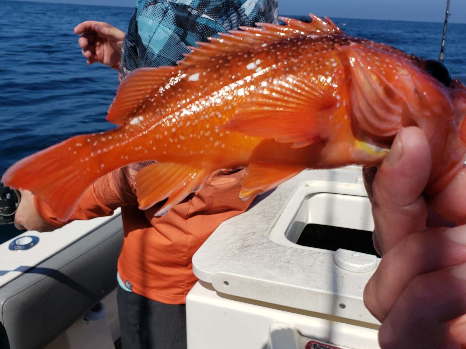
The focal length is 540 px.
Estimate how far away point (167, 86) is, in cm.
93.6
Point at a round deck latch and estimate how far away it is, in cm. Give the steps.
Position in the image: (355, 260)
Opposite edges: (333, 257), (376, 265)
Size in the image = √((376 − 333)² + (265 − 257)²) = 44 px
True size ≈ 10.5 cm
Distance = focal length × true size / size in the image = 540 × 10.5 / 44 = 128.9 cm
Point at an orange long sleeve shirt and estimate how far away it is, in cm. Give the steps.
Position in the image: (158, 235)
Opposite edges: (44, 220), (243, 211)
Size in the image = √((243 − 44)² + (220 − 211)²) = 199 px
True size ≈ 54.4 cm
Distance = focal length × true size / size in the image = 540 × 54.4 / 199 = 147.6 cm
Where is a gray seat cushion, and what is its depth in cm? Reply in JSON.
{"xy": [54, 294], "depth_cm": 166.2}
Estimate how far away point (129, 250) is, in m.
1.527
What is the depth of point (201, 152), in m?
0.903
